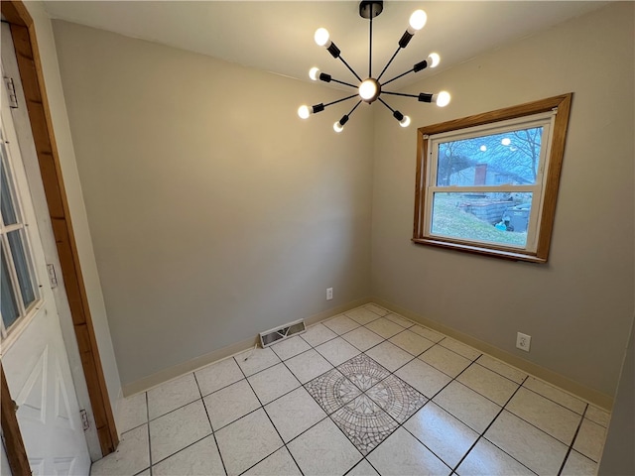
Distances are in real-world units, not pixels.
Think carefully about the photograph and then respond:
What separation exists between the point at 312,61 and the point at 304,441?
2.56 meters

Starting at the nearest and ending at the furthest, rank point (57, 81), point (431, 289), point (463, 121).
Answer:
1. point (57, 81)
2. point (463, 121)
3. point (431, 289)

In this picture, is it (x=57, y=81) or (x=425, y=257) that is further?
(x=425, y=257)

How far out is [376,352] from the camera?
7.25 ft

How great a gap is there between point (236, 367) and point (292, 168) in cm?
177

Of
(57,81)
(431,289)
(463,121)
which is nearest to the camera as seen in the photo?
(57,81)

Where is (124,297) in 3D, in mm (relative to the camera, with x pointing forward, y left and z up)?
(1703, 1301, -398)

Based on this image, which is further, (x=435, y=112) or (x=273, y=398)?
(x=435, y=112)

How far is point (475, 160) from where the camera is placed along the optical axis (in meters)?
2.13

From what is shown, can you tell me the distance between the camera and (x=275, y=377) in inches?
76.4

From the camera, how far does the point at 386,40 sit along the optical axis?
5.49 feet

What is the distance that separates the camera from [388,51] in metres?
1.80

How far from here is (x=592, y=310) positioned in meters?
1.62

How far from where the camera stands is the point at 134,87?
5.22 feet

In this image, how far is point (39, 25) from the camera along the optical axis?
118 cm

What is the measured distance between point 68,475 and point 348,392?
4.79 ft

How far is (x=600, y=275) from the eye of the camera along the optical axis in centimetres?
157

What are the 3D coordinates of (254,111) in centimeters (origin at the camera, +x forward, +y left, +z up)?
(204, 51, 102)

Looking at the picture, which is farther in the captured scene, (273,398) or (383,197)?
(383,197)

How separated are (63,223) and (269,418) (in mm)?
1545

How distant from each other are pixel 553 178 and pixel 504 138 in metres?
0.47

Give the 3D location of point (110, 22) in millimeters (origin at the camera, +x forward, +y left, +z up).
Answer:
(1436, 1176, 1227)

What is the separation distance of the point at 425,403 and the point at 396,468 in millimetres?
509
